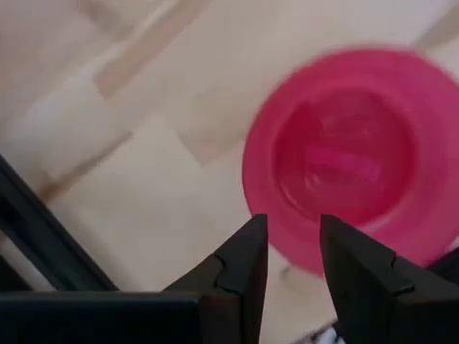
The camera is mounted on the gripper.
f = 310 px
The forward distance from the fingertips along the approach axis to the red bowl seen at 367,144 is 0.10 metres.
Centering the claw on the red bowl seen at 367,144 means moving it 0.06 metres right and 0.01 metres up.
